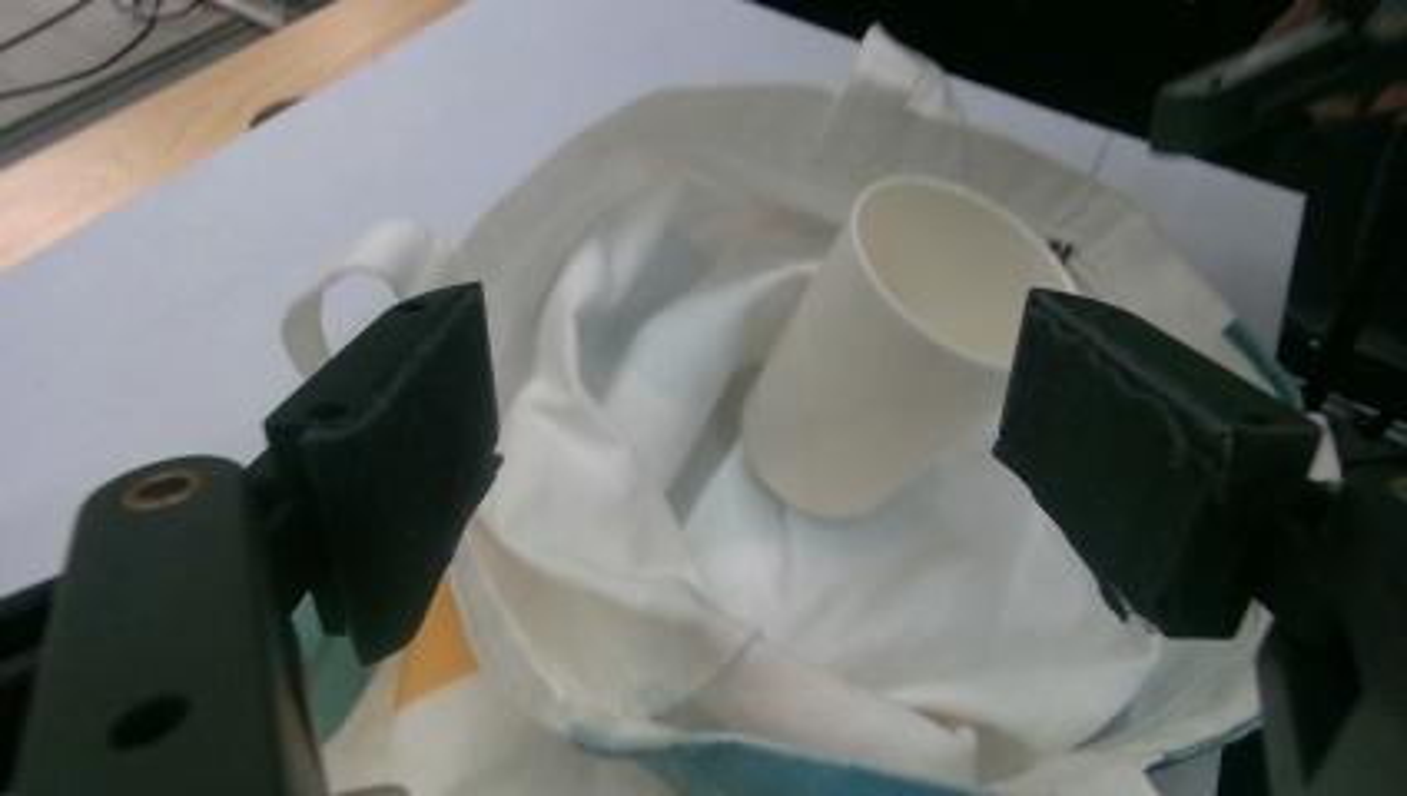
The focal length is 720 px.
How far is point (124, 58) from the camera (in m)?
1.504
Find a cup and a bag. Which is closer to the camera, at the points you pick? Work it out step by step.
Cup: pixel (881, 379), depth: about 20.3 cm
Bag: pixel (741, 648), depth: about 17.0 cm
Comparison: 17.0 < 20.3
Answer: bag
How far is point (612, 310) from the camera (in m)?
0.242
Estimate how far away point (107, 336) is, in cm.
29.6
